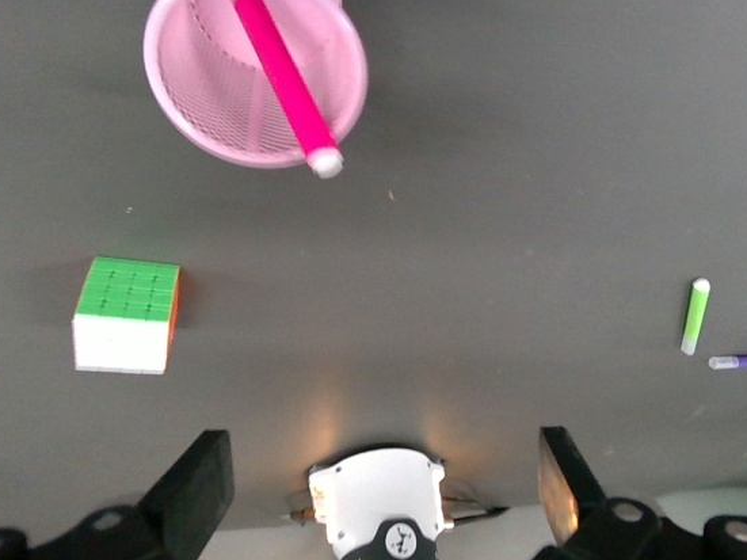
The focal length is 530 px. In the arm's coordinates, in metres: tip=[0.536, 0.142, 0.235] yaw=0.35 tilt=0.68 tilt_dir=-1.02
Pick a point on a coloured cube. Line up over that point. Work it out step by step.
Coloured cube: pixel (125, 315)
Going straight down, the gripper lands at: (340, 101)
Gap right in the picture ≈ -0.169 m
Gap up in the picture ≈ -0.120 m
Picture right, in the arm's axes = (cos(yaw), sin(yaw)) = (cos(0.35), sin(0.35)) = (0.939, 0.343)
Picture up, in the arm's axes = (-sin(yaw), cos(yaw)) = (-0.343, 0.939)
Move = gap right × picture right + gap up × picture up = -0.169 × (0.939, 0.343) + (-0.120) × (-0.343, 0.939) = (-0.118, -0.171) m
Target = tip + move = (0.536, 0.142) + (-0.118, -0.171) = (0.418, -0.029) m
Length of the move = √((-0.118)² + (-0.171)²) = 0.208 m
Lined up before moving (within 0.02 m)? 0.208 ≥ 0.02, so no
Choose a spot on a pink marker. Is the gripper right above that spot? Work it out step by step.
Pink marker: pixel (312, 132)
Going straight down, the gripper lands at: (340, 101)
Gap right in the picture ≈ -0.014 m
Gap up in the picture ≈ 0.039 m, after correcting for the viewing angle (in raw pixels, the point is below the landing spot)
Picture right, in the arm's axes = (cos(yaw), sin(yaw)) = (cos(0.35), sin(0.35)) = (0.939, 0.343)
Picture up, in the arm's axes = (-sin(yaw), cos(yaw)) = (-0.343, 0.939)
Move = gap right × picture right + gap up × picture up = -0.014 × (0.939, 0.343) + 0.039 × (-0.343, 0.939) = (-0.027, 0.032) m
Target = tip + move = (0.536, 0.142) + (-0.027, 0.032) = (0.509, 0.174) m
Length of the move = √((-0.027)² + 0.032²) = 0.042 m
Lined up (within 0.02 m)? 0.042 ≥ 0.02, so no
